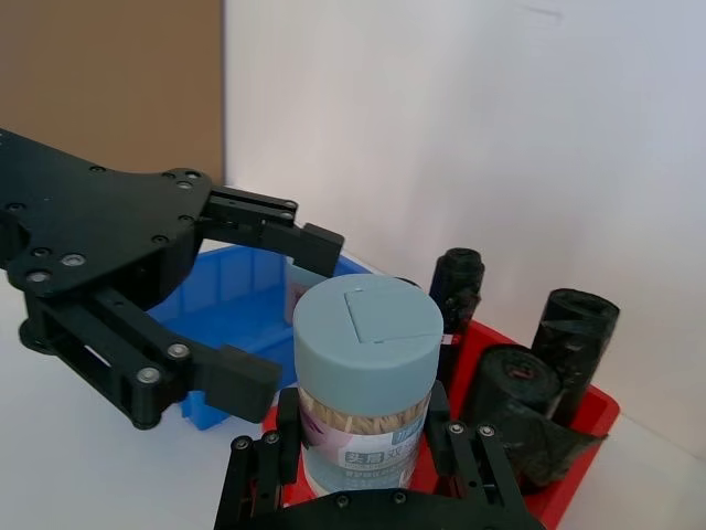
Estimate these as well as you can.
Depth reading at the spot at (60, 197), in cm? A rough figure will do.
The spot at (60, 197) sits 14 centimeters from the camera.
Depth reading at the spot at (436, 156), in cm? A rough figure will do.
The spot at (436, 156) sits 53 centimeters from the camera.
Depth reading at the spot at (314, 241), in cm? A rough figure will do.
The spot at (314, 241) sits 20 centimeters from the camera.
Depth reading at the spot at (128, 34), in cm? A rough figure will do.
The spot at (128, 34) sits 66 centimeters from the camera.
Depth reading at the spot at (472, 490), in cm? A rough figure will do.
The spot at (472, 490) sits 12 centimeters from the camera.
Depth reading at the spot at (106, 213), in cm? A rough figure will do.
The spot at (106, 213) sits 14 centimeters from the camera.
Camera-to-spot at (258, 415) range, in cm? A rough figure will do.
The camera is separated from the spot at (258, 415) by 14 centimeters.
